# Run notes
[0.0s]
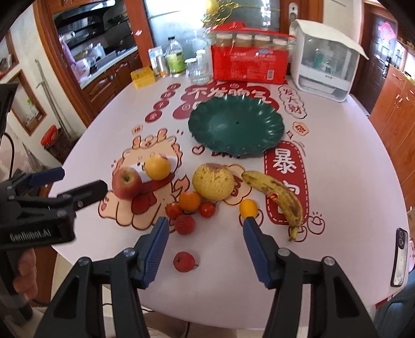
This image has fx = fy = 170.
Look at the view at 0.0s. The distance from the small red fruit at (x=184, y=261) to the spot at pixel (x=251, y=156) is 25.0 cm.
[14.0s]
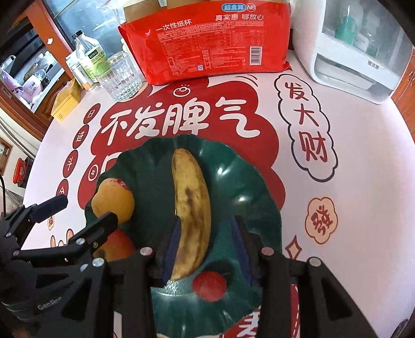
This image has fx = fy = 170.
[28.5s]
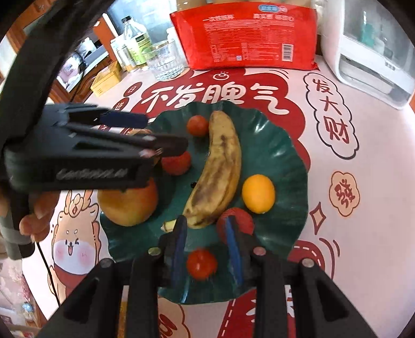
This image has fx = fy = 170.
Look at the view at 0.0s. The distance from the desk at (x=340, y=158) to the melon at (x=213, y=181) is 34.6 cm.
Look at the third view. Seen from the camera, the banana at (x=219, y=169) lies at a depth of 14.6 cm.
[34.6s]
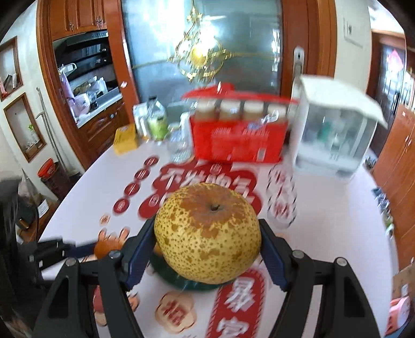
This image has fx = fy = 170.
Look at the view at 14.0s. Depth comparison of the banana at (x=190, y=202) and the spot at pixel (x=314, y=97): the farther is the spot at pixel (x=314, y=97).
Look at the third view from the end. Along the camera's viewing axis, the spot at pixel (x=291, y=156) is 19.1 cm out.
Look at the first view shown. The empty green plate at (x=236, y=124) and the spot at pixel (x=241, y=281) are 34.7 cm apart.
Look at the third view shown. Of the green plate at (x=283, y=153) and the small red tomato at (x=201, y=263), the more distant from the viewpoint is the green plate.
